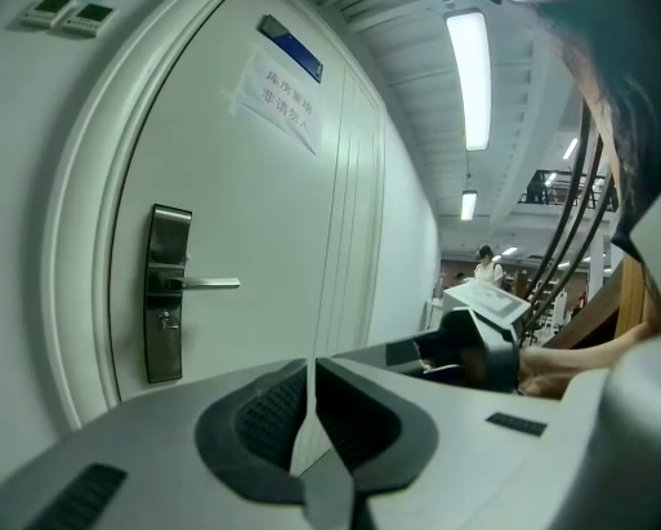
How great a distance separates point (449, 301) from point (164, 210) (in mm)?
409

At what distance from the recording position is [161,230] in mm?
248

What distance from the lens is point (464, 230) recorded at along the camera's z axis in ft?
12.336

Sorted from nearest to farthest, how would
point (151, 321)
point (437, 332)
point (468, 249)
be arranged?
point (437, 332), point (151, 321), point (468, 249)

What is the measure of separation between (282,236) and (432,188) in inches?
118.56

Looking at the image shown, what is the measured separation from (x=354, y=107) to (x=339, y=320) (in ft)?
3.036

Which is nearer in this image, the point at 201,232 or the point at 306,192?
the point at 201,232

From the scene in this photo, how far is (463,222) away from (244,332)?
4545 millimetres

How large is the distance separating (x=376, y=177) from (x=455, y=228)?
3.756 meters

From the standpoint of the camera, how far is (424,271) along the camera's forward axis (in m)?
2.491

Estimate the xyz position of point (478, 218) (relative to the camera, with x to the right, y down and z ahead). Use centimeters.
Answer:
(305.1, -94.3, 349.3)

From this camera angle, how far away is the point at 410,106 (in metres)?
1.353

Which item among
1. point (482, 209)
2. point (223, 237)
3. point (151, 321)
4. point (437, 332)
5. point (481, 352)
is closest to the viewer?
point (481, 352)

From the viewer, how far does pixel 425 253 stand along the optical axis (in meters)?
2.449

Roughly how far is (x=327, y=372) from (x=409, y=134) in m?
2.079

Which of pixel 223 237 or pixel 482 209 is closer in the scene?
pixel 223 237

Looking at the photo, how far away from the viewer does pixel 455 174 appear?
2.249 m

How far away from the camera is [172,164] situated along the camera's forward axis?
0.823ft

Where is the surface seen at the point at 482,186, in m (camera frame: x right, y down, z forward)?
(2.201, -1.117, 2.352)

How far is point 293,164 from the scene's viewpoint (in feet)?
1.596

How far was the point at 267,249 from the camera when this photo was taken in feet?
1.470

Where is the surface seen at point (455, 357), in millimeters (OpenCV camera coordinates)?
(98, 71, 132)
